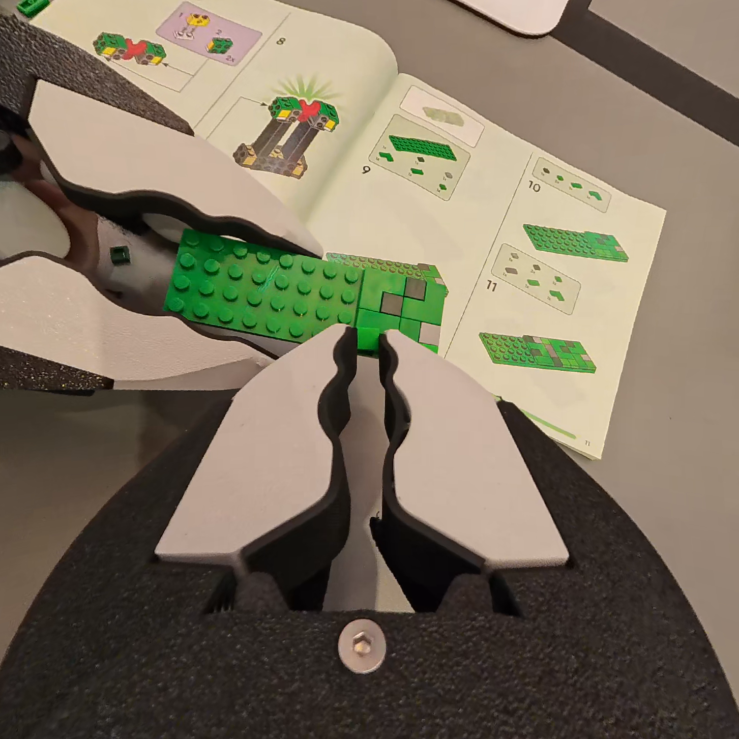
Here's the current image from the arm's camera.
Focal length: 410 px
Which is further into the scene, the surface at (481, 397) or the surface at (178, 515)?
The surface at (481, 397).
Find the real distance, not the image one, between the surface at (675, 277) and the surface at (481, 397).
Roughly 24.8 cm.
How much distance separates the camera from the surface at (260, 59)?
Roughly 23.8 cm.
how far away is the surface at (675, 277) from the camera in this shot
Roughly 26.3 cm.
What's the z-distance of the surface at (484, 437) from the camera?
Roughly 8.5 cm.
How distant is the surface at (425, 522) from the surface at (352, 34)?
Roughly 29.1 cm.
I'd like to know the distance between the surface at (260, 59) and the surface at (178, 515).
Roughly 27.0 cm.
